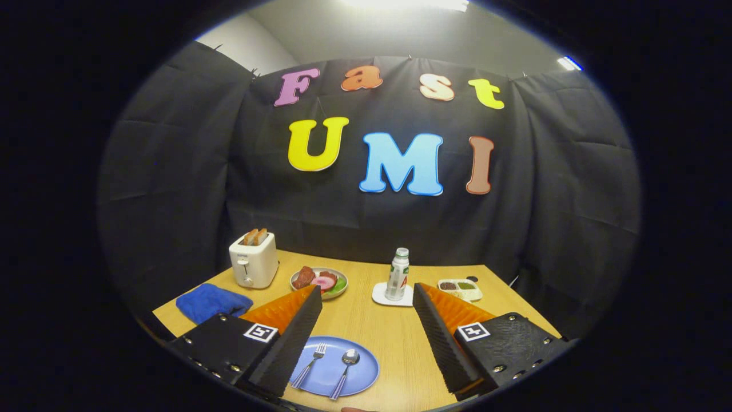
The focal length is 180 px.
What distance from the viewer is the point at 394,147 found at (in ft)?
2.182

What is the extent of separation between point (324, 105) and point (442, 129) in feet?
1.672

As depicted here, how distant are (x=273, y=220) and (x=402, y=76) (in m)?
0.951

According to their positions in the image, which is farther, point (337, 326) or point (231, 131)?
point (231, 131)

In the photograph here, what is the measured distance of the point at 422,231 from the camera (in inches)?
27.94

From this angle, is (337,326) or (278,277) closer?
(337,326)

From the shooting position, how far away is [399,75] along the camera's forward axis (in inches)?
23.77

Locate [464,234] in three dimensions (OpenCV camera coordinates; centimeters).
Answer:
(39.4, 12.9, 69.9)

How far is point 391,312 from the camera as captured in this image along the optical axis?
426mm

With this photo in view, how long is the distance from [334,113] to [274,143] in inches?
12.24

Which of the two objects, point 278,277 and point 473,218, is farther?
point 473,218

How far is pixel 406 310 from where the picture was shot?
433 mm

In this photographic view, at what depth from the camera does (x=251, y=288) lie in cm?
41.4

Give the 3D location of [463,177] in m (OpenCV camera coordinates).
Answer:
(0.366, -0.141, 0.657)

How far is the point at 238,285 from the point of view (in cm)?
40.4

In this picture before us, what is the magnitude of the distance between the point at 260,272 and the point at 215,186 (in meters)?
0.615

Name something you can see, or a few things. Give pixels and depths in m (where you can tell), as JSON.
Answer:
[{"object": "white toaster", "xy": [254, 261], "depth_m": 0.424}, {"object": "fork", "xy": [317, 355]}, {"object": "small sauce tray", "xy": [460, 288], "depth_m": 0.520}, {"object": "blue plate", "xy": [361, 375]}, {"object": "bottle", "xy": [398, 274], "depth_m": 0.471}, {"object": "blue cloth", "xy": [211, 301]}]

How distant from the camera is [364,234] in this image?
2.394 ft
